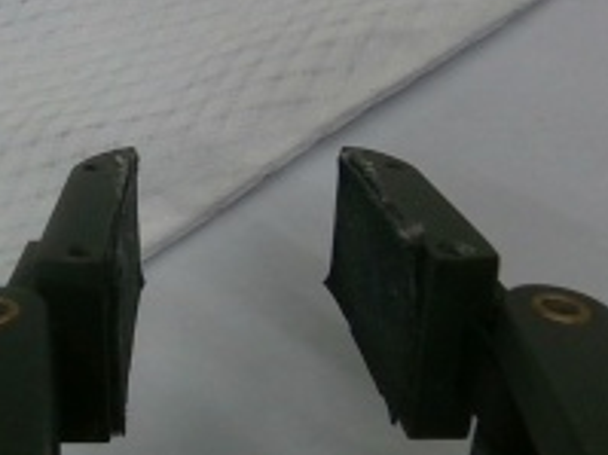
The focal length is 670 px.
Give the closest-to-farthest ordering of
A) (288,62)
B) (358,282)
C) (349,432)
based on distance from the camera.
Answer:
(358,282)
(349,432)
(288,62)

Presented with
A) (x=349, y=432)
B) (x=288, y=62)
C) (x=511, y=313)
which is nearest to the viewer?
(x=511, y=313)

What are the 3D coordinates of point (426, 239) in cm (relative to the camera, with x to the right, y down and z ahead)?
(1.4, 0.1, 7.9)

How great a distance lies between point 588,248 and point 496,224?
0.055 ft

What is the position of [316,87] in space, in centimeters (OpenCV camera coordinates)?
(0.2, -3.2, 14.9)

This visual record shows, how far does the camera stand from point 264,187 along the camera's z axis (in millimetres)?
141

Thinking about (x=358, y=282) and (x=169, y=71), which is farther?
(x=169, y=71)

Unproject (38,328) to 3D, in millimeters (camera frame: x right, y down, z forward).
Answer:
(-27, 10, 65)

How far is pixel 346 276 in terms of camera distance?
0.103 metres

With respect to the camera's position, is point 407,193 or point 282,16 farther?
point 282,16

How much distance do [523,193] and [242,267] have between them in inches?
2.28

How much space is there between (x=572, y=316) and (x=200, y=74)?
0.103 meters

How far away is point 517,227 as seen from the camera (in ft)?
0.452

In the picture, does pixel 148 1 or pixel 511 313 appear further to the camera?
pixel 148 1

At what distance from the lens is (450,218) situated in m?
0.084

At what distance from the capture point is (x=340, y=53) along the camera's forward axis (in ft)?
0.499

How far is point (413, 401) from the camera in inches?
3.22

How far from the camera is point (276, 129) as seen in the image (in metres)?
0.145

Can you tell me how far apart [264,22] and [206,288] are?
66mm

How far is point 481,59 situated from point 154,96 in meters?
0.074

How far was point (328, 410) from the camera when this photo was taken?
0.124 meters

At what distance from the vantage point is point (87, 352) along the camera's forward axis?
73mm

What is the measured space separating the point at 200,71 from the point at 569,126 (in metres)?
0.080
